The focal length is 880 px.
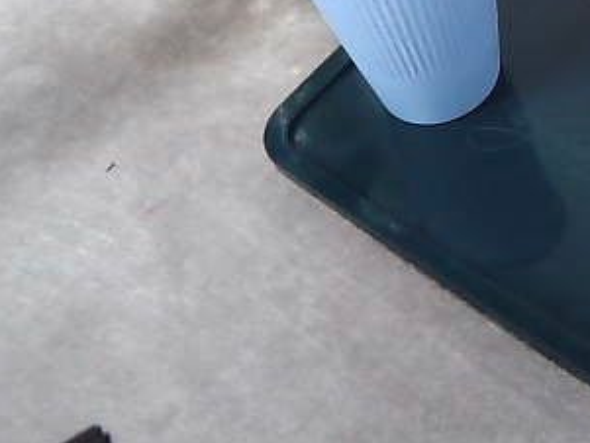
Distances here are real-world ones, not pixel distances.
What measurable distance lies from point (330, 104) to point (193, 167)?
2.91 inches

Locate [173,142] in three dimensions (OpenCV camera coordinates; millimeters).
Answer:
(-60, -40, 450)

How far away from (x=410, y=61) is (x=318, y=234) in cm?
8.4

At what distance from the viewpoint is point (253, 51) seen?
0.464 metres

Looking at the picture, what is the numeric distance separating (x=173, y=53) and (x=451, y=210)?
20.4 cm

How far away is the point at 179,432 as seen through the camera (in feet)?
1.155

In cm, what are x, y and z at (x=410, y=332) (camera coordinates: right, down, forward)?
(4.4, 4.3, 33.5)

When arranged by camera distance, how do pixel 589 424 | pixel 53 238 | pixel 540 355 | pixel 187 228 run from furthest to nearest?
pixel 53 238
pixel 187 228
pixel 540 355
pixel 589 424

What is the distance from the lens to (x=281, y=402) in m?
0.340

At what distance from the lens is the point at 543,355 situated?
12.14 inches

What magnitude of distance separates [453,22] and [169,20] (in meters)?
0.221

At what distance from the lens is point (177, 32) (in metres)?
0.498

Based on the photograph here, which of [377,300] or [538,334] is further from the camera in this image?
[377,300]

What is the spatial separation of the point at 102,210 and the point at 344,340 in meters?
0.156

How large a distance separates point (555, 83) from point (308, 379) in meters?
0.163

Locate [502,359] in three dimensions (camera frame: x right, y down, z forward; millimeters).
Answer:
(75, 50, 314)

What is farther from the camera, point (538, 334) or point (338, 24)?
point (338, 24)

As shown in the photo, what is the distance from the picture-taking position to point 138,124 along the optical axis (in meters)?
0.467

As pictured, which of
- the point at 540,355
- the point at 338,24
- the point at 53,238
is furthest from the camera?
the point at 53,238

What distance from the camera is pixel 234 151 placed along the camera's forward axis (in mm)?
428

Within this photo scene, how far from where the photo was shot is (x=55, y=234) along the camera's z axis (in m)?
0.445

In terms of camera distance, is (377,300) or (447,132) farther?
(447,132)

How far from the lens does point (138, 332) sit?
389 mm
